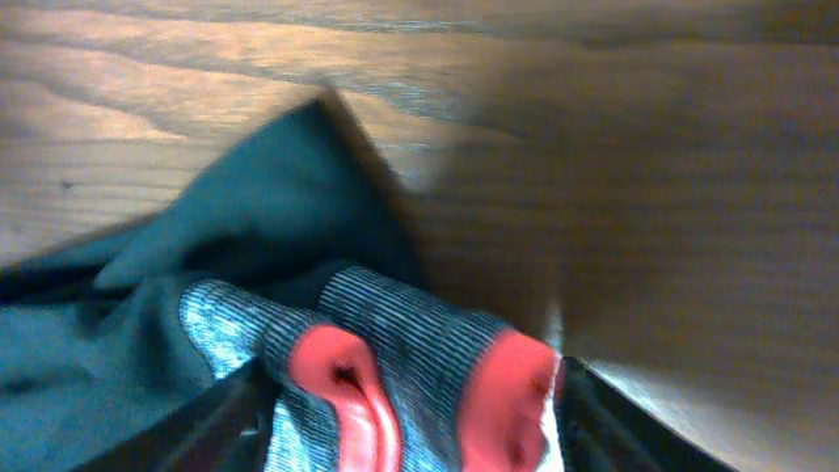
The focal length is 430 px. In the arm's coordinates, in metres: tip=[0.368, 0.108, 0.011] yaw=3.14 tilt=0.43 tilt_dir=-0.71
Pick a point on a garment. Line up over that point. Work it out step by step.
Garment: pixel (269, 266)
Spot straight below the gripper: (414, 390)
Offset right in the image ≈ -0.048 m
Offset up in the image ≈ 0.021 m
Image right, in the arm's axes = (cos(yaw), sin(yaw)) = (cos(3.14), sin(3.14)) = (-1.000, 0.002)
Image up, in the arm's axes = (-sin(yaw), cos(yaw)) = (-0.002, -1.000)
Move = offset right × image right + offset up × image up = -0.048 × (-1.000, 0.002) + 0.021 × (-0.002, -1.000) = (0.048, -0.021) m
New position = tip + move = (0.368, 0.108) + (0.048, -0.021) = (0.416, 0.087) m
Distance to move = √(0.048² + (-0.021)²) = 0.052 m
Lined up before the move (within 0.02 m)? 0.052 ≥ 0.02, so no
